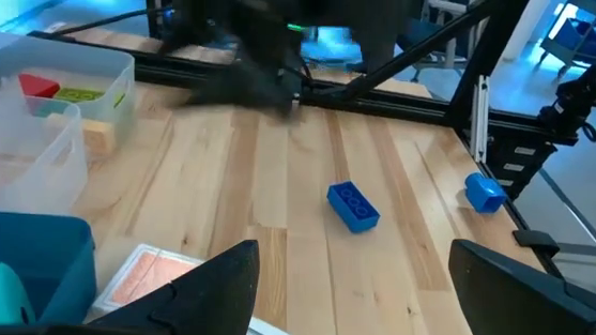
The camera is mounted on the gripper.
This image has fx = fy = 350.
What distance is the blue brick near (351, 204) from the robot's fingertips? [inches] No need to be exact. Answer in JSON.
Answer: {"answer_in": 12}
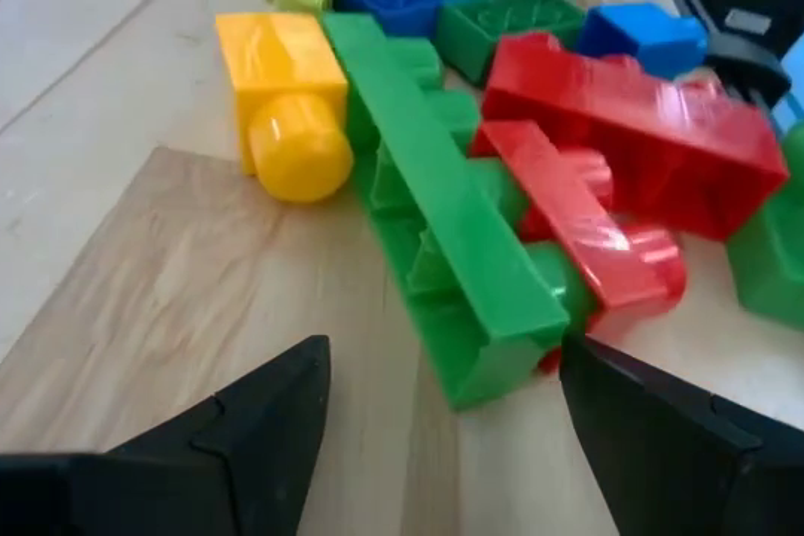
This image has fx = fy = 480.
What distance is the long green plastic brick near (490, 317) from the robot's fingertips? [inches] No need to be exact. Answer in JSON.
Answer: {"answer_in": 1}
